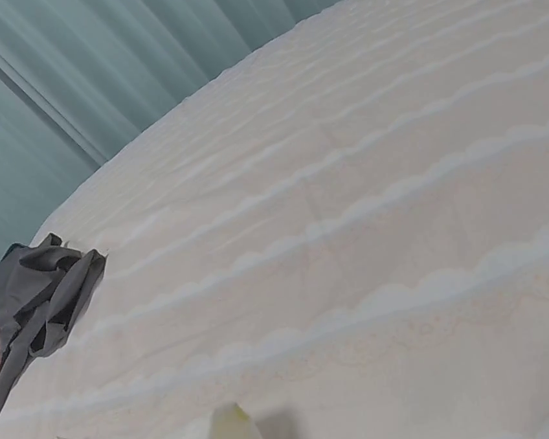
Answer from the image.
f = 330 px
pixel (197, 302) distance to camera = 23.0 centimeters
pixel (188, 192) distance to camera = 40.3 centimeters
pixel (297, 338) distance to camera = 16.2 centimeters
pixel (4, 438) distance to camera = 24.5 centimeters
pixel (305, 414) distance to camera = 12.8 centimeters
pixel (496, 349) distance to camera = 11.1 centimeters
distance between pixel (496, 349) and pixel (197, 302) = 18.5 centimeters
